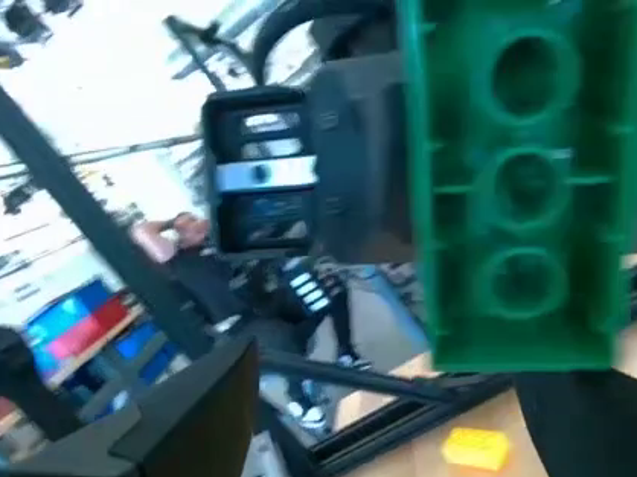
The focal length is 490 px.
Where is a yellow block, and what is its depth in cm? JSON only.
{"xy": [474, 448], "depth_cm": 49.1}
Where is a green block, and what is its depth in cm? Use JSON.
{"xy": [531, 69], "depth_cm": 7.1}
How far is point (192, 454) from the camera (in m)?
0.07
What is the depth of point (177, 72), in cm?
432.5
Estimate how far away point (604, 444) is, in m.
0.07
